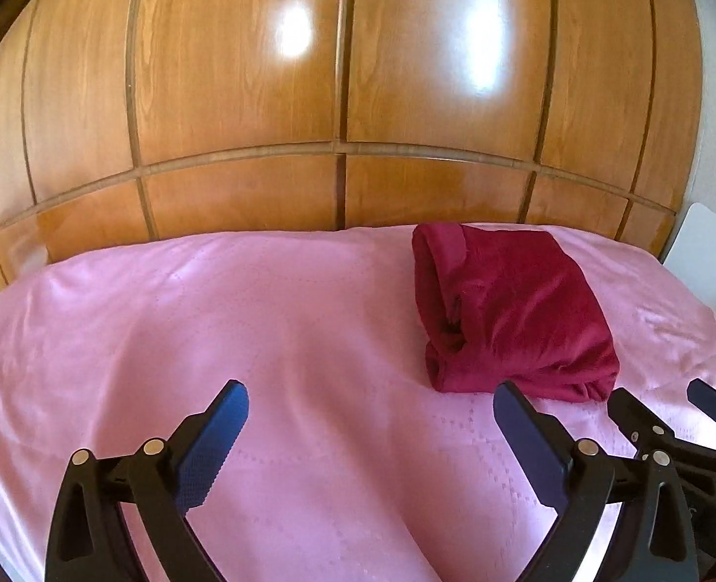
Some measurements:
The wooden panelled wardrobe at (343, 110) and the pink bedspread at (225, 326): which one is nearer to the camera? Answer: the pink bedspread
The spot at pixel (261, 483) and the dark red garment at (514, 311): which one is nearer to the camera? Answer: the spot at pixel (261, 483)
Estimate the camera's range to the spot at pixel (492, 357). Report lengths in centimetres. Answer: 20.5 centimetres
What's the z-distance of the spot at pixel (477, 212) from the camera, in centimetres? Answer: 52.0 centimetres
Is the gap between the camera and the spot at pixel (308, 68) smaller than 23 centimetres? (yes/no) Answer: no
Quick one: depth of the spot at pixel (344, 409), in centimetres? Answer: 22.1 centimetres
